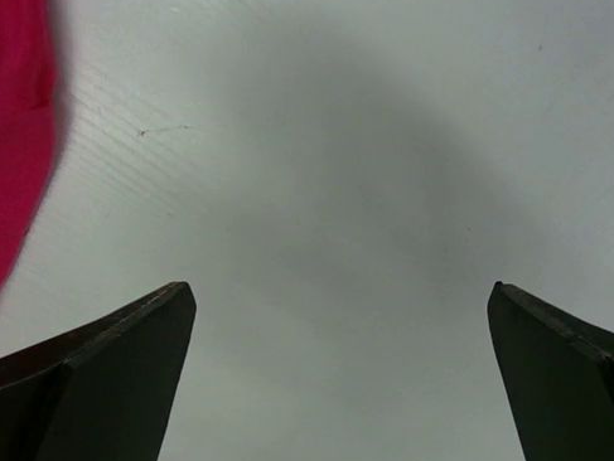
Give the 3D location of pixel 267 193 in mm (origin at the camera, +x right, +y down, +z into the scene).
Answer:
(-17, -16, 221)

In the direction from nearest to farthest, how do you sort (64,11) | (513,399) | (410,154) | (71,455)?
1. (71,455)
2. (513,399)
3. (64,11)
4. (410,154)

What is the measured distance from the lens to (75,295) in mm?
232

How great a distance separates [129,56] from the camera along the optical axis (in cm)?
19.6

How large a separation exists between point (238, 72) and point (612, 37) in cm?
16.2

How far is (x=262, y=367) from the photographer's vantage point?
256 millimetres

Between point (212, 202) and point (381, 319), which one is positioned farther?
point (381, 319)

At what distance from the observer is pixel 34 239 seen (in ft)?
0.724

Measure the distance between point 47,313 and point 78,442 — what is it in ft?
0.540

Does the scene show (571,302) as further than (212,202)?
Yes

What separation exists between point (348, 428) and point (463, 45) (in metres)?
0.206

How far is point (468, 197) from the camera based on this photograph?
230 millimetres

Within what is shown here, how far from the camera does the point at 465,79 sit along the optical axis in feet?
0.686

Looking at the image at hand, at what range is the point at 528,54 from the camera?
0.678 feet

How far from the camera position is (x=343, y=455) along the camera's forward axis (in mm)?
284

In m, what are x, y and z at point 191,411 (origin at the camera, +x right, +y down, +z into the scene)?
(-0.060, 0.094, 0.263)

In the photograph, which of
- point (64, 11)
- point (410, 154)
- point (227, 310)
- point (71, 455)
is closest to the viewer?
point (71, 455)

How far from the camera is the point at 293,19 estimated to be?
0.639 ft

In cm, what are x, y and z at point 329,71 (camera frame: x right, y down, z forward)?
(0.9, -6.6, 20.3)

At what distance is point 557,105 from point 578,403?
0.552ft

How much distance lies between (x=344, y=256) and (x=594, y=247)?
0.131 meters

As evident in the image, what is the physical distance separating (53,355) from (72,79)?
0.460 feet

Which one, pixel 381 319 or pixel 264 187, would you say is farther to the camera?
pixel 381 319
